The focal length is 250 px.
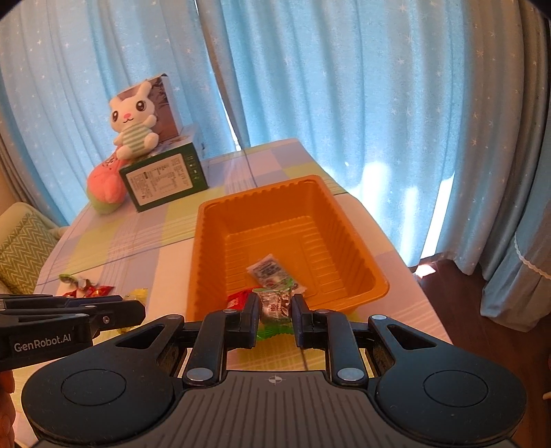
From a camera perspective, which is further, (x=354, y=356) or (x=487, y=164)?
(x=487, y=164)

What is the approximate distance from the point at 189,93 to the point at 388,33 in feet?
2.204

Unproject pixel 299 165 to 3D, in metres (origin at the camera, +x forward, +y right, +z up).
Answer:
(0.632, 0.064, 0.185)

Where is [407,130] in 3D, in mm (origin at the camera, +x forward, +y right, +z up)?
(754, 463, 373)

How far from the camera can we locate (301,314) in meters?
0.107

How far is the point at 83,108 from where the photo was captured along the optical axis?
0.729 metres

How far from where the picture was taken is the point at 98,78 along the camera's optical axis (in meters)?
0.678

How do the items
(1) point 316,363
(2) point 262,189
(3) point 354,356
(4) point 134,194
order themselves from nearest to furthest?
(3) point 354,356, (1) point 316,363, (2) point 262,189, (4) point 134,194

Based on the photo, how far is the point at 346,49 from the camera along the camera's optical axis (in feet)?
1.980

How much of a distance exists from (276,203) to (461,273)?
1.242 meters

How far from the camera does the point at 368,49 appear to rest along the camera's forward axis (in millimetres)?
613

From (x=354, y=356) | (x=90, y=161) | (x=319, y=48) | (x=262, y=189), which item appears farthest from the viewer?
(x=90, y=161)

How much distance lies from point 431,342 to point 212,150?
2.837 feet

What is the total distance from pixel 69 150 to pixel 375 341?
139.9cm

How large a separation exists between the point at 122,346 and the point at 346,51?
852 millimetres

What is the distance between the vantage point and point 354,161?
87.2cm

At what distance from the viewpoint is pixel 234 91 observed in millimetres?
716

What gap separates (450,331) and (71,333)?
4.250ft

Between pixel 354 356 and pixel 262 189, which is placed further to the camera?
pixel 262 189

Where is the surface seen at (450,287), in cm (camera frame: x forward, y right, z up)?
(109.1, 91.2, -24.9)

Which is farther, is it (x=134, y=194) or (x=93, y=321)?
(x=134, y=194)

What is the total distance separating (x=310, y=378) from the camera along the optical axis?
56 millimetres

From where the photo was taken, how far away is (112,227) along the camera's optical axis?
587mm
